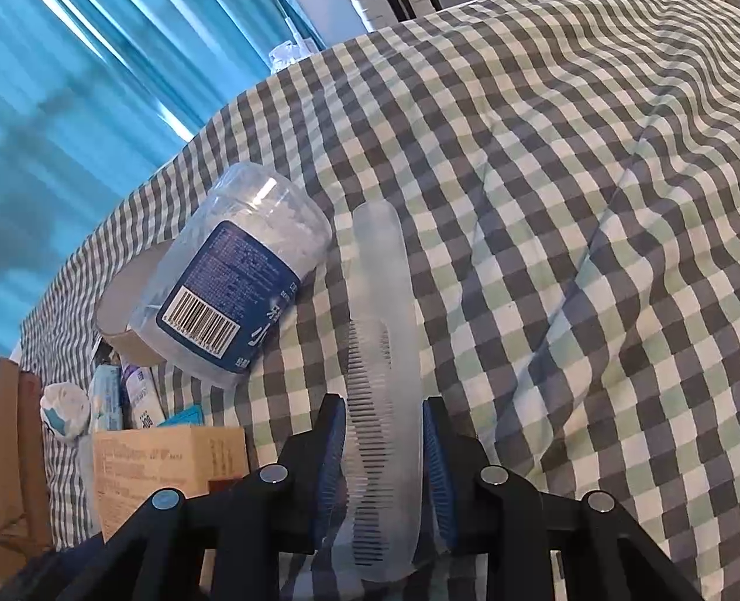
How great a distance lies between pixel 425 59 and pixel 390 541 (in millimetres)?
227

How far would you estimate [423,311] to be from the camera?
138 millimetres

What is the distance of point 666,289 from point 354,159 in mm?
155

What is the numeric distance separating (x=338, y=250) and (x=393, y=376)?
0.224 feet

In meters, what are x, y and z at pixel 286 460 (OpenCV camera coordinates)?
(-0.021, 0.040, 0.083)

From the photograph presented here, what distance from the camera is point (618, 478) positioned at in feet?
0.27

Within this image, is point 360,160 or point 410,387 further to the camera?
point 360,160

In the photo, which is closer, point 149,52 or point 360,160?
point 360,160

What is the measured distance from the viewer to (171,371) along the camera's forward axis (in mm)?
190

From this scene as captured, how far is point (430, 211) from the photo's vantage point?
157mm

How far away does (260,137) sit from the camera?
0.23m

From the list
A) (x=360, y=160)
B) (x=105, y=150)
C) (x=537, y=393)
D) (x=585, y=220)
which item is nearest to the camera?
(x=537, y=393)

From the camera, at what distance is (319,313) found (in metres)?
0.16

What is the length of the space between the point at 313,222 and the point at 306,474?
0.11 metres

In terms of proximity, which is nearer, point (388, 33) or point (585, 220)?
point (585, 220)

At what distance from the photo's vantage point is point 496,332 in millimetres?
121

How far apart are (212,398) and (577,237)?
180 millimetres

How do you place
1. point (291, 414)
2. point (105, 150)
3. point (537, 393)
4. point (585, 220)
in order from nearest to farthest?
1. point (537, 393)
2. point (585, 220)
3. point (291, 414)
4. point (105, 150)

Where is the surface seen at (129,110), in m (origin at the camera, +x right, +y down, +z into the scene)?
(-1.216, -0.962, 1.329)

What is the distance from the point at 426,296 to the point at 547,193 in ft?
0.22

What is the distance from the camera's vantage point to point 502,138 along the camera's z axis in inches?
5.90

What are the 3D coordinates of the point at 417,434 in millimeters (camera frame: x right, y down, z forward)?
(16, 45, 114)

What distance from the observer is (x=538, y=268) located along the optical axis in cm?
12.1
